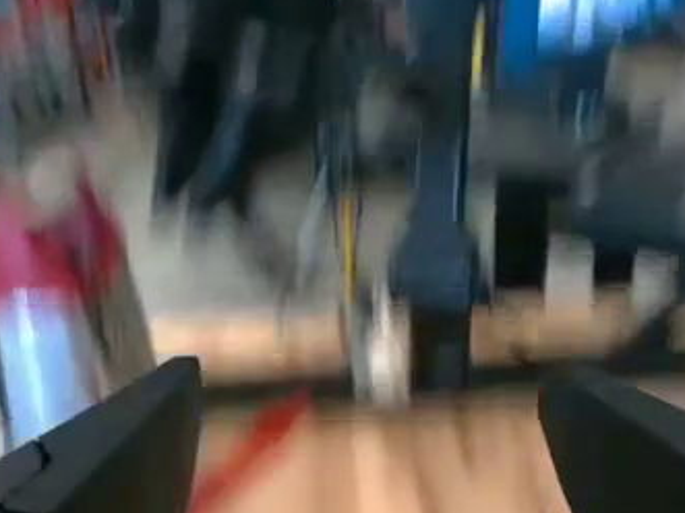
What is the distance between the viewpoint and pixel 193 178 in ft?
0.97

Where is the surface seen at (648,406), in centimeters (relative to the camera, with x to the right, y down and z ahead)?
(3.9, 1.9, 8.7)

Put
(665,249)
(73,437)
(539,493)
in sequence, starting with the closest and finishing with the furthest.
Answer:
(73,437) < (539,493) < (665,249)

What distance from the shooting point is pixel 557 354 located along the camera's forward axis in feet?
2.12

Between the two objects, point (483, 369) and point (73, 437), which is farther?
point (483, 369)

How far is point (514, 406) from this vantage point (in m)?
0.60

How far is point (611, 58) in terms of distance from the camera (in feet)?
3.44

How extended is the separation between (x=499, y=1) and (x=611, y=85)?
34.5 centimetres

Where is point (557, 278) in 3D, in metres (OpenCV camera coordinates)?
(0.296, 0.030, 0.939)

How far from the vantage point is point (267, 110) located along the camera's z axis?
0.28 m

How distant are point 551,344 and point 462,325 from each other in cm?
11.7

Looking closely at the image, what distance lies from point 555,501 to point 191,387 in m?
0.47

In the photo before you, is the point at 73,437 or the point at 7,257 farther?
the point at 7,257

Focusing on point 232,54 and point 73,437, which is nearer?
point 73,437

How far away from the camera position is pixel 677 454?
0.07 m

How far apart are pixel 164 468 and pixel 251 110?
21.9 cm

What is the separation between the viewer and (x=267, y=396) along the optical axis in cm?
62.1

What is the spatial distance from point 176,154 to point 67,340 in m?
0.19

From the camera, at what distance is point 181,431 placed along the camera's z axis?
9.2 cm

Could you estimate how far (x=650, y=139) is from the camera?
1050 millimetres

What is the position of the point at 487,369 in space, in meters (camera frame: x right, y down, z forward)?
(0.135, 0.106, 0.634)

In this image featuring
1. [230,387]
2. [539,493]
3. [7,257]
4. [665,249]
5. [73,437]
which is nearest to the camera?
[73,437]

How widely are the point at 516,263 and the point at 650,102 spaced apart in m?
0.43
